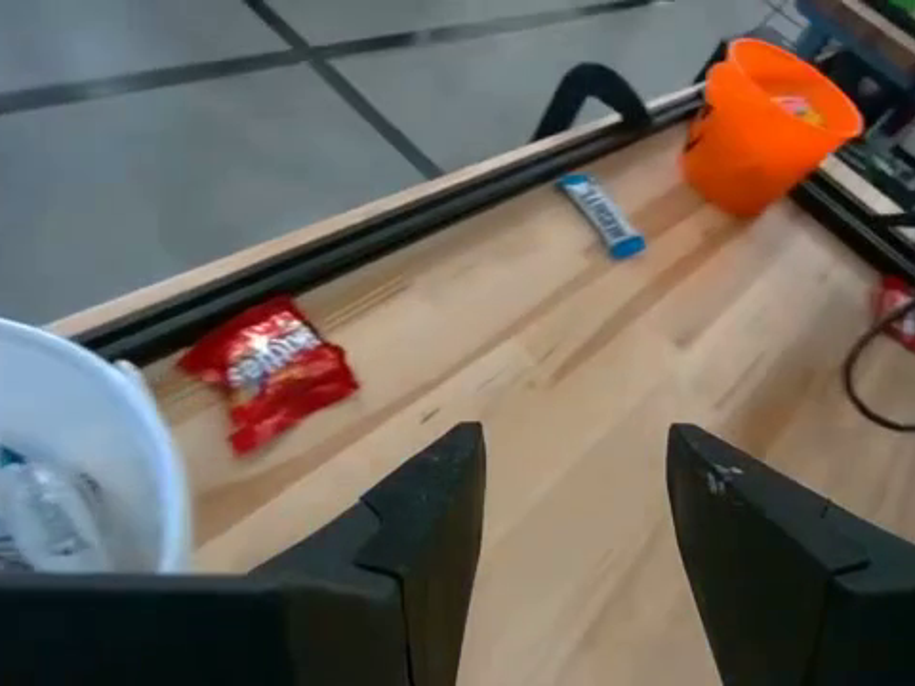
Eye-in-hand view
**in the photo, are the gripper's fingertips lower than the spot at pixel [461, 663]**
No.

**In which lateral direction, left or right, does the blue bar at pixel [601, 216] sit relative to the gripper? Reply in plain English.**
The answer is right.

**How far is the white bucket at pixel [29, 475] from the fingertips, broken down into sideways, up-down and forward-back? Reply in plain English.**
That's 0.184 m to the left, 0.059 m down and 0.088 m forward.

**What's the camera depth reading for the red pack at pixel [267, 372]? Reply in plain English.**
0.315 m from the camera.

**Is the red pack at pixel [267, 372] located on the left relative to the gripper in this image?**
yes

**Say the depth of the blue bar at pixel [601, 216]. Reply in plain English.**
That's 0.511 m.

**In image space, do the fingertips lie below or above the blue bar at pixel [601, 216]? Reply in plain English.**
In the camera image, the fingertips are below the blue bar at pixel [601, 216].

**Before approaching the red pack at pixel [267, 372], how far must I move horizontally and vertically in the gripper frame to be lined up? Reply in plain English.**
The alignment correction needed for the red pack at pixel [267, 372] in the gripper's frame is 0.143 m to the left and 0.064 m down.

